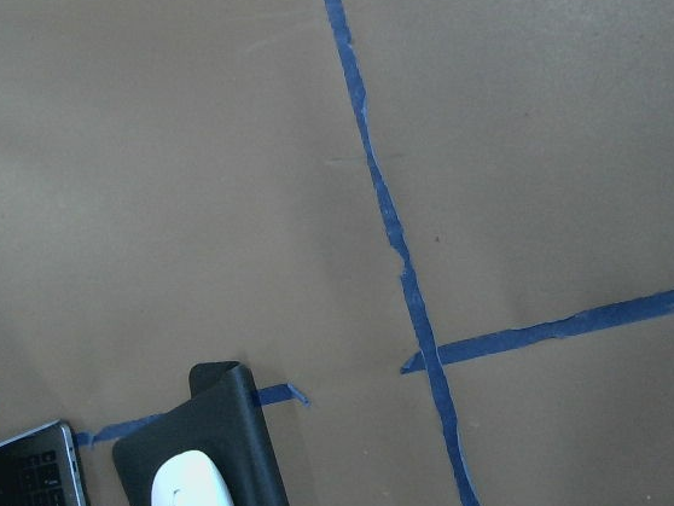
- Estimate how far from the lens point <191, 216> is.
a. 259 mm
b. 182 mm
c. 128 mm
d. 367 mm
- d
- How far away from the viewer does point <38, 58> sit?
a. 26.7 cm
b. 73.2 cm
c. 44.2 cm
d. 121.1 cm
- c
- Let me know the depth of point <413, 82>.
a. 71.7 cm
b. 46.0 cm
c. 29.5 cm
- c
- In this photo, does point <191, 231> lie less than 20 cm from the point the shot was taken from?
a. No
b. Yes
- a
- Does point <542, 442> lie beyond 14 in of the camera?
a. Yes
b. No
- b
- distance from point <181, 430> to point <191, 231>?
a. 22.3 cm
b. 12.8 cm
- b
